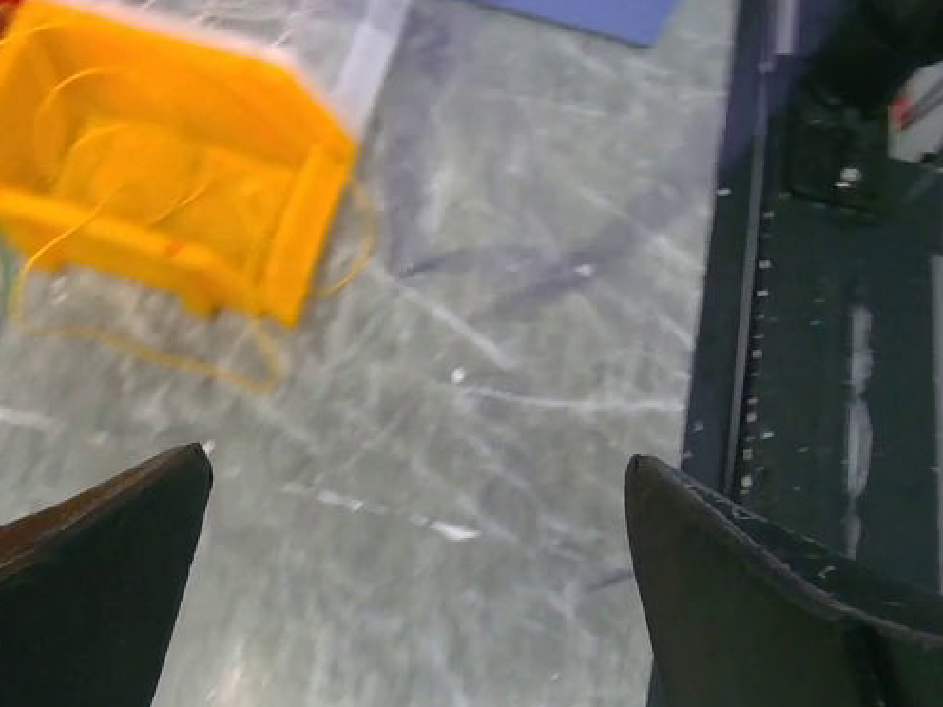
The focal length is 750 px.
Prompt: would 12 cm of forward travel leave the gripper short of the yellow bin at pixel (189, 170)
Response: yes

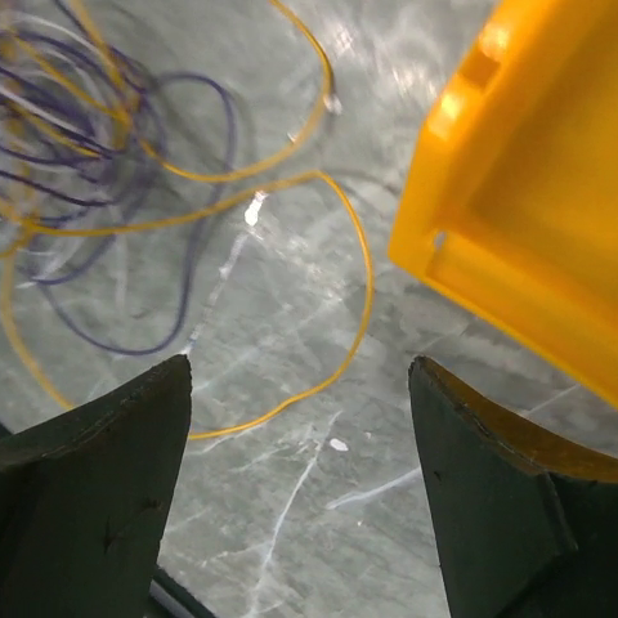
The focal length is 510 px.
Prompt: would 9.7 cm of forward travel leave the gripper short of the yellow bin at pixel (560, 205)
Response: no

